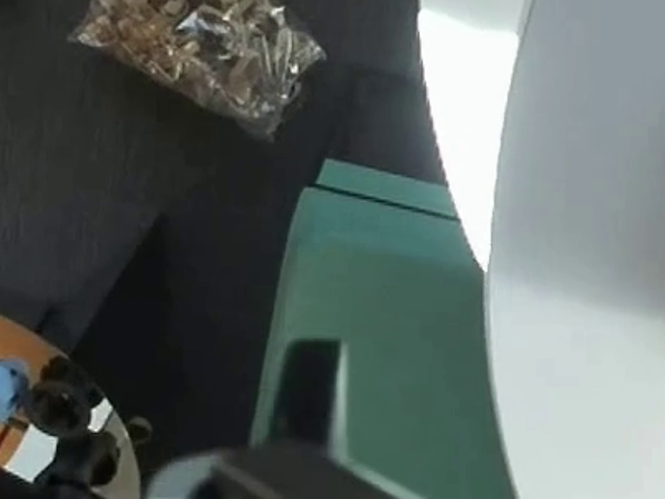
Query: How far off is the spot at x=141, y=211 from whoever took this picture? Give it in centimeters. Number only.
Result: 167.5
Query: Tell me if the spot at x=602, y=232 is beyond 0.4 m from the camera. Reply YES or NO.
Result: NO
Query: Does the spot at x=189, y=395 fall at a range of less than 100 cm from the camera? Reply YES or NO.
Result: NO
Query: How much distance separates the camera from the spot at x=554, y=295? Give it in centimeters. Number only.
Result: 23.2
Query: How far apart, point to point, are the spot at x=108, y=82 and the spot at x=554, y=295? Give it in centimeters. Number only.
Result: 142.0
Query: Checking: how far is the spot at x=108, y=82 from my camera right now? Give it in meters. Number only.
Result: 1.594
